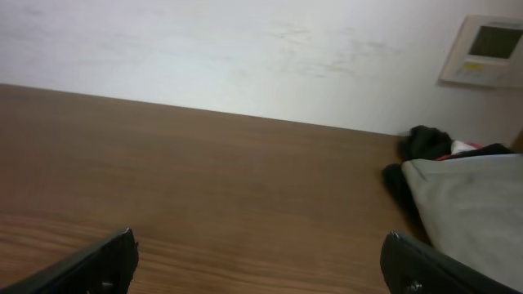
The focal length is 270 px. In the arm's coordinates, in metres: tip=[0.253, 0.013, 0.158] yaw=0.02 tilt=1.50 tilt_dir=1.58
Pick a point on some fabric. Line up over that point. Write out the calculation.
Fabric: pixel (467, 191)
Spot straight below the gripper: below the picture
Offset right in the picture ≈ 0.310 m
Offset up in the picture ≈ 0.232 m
Picture right, in the arm's axes = (cos(yaw), sin(yaw)) = (cos(0.02), sin(0.02)) = (1.000, 0.020)
Picture up, in the arm's axes = (-sin(yaw), cos(yaw)) = (-0.020, 1.000)
Move = offset right · picture right + offset up · picture up = 0.310 · (1.000, 0.020) + 0.232 · (-0.020, 1.000) = (0.305, 0.238) m
Goal = tip + move = (0.253, 0.013) + (0.305, 0.238) = (0.558, 0.251) m
Distance to move = √(0.305² + 0.238²) = 0.387 m
Lined up already (within 0.02 m)? 0.387 ≥ 0.02, so no
